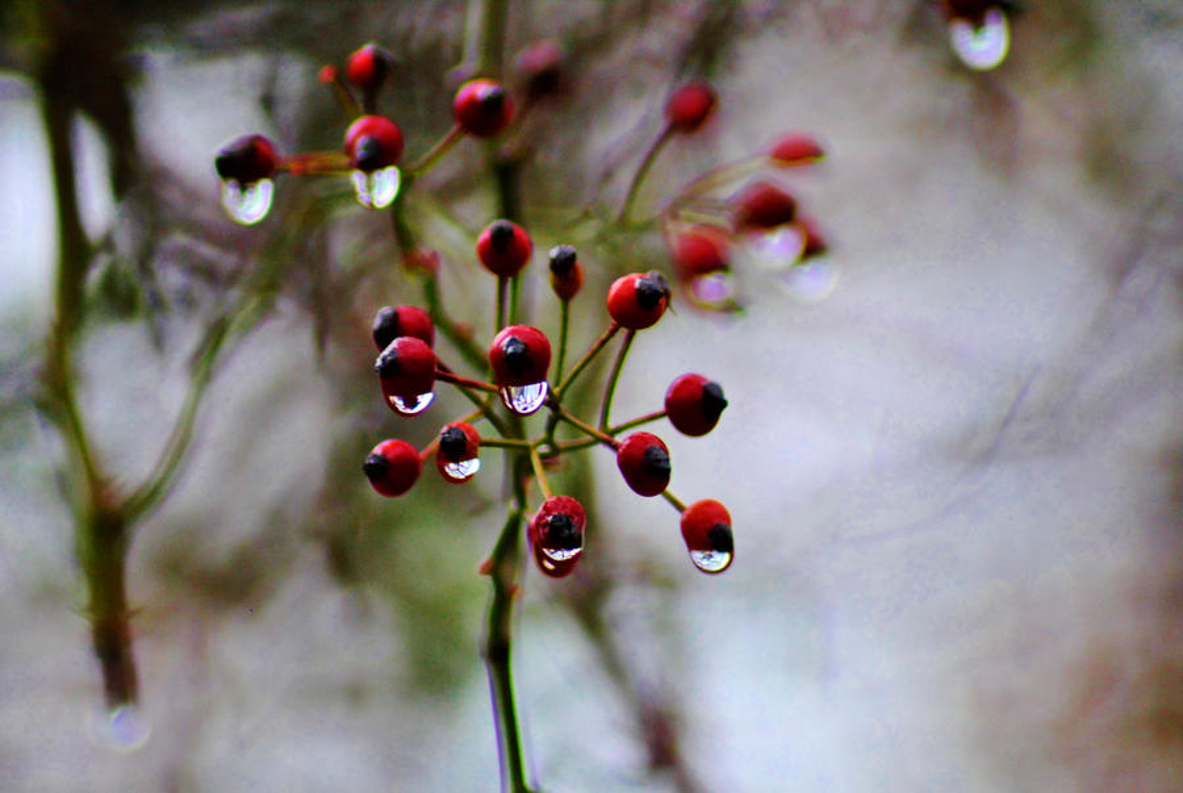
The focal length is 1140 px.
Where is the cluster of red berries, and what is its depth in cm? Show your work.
Location: (534, 393)
Opposite edges: (373, 322), (728, 514)
Size in pixels = sqrt((728 - 373)**2 + (514 - 322)**2) = 404 px
True size ~ 4.5 cm
Distance = focal length * true size / size in pixels = 1140 * 4.5 / 404 = 12.7 cm
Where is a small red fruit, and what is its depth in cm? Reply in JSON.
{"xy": [557, 535], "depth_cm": 12.3}
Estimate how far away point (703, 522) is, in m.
0.135
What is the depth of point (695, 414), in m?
0.133
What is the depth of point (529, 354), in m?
0.123
